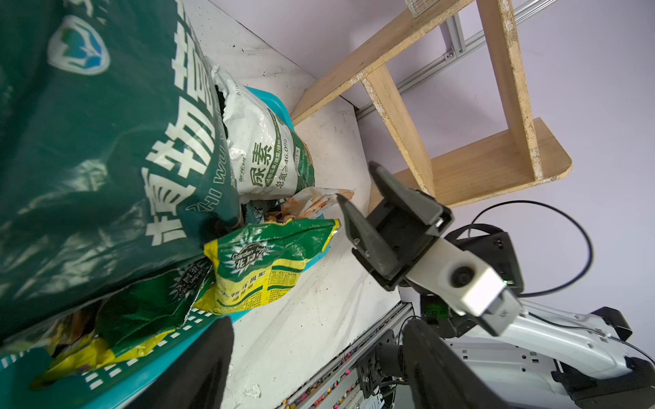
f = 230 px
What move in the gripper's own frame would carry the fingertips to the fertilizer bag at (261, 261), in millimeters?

left 46mm / down 26mm / forward 72mm

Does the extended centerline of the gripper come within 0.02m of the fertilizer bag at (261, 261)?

no

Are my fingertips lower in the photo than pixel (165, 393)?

no

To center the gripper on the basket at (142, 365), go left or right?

left

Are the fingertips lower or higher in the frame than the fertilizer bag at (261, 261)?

lower

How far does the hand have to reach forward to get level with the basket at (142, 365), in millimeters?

39mm

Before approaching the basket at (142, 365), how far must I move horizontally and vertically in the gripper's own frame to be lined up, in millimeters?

left 135mm / down 91mm

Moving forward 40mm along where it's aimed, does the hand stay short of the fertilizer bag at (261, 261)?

yes

